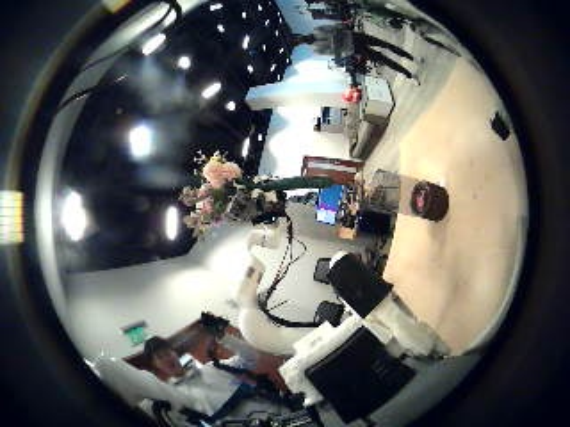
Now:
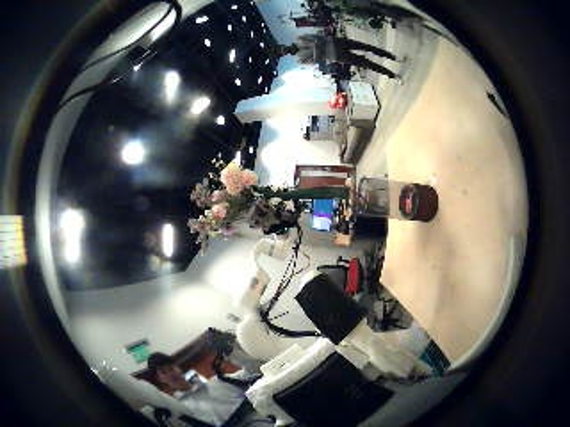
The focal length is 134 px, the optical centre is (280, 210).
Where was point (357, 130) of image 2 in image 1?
[369, 126]
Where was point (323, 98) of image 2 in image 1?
[337, 90]
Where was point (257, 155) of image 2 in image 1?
[266, 143]
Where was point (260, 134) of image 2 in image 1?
[270, 122]
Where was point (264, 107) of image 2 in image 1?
[276, 95]
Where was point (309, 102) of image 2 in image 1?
[322, 92]
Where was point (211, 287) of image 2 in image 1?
[211, 272]
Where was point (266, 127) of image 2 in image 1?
[277, 115]
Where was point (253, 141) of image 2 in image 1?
[263, 129]
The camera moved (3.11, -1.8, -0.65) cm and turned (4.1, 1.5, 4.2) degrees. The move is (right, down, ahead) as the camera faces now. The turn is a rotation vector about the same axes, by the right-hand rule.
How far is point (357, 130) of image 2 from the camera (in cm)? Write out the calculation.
Same point in image 1: (369, 126)
Lens distortion: too large to triangulate
Estimated depth ≈ 243.5 cm
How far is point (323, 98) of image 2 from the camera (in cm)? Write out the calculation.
Same point in image 1: (337, 90)
Lens distortion: too large to triangulate
Estimated depth ≈ 288.3 cm
